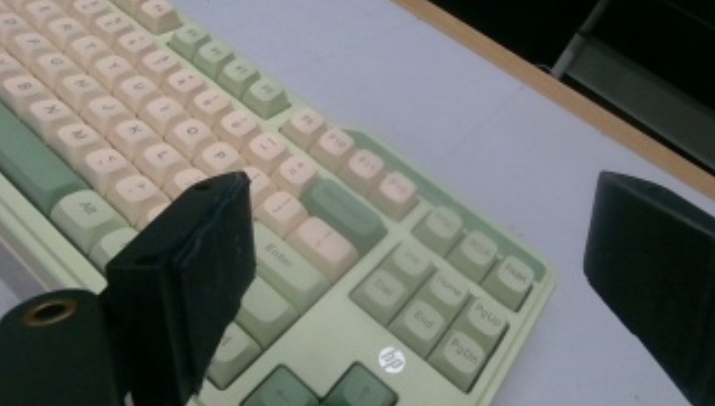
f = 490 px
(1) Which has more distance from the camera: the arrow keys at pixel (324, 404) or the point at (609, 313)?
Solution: The point at (609, 313).
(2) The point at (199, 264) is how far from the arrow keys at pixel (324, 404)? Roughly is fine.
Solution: Approximately 105 mm.
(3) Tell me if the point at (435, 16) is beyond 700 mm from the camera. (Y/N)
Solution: N.
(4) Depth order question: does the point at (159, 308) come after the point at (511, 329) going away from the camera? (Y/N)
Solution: N.
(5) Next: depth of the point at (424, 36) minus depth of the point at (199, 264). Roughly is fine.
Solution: Approximately 355 mm.
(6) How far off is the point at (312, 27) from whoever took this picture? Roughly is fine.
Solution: Approximately 384 mm.
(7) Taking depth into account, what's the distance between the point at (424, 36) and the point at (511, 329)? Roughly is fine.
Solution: Approximately 307 mm.
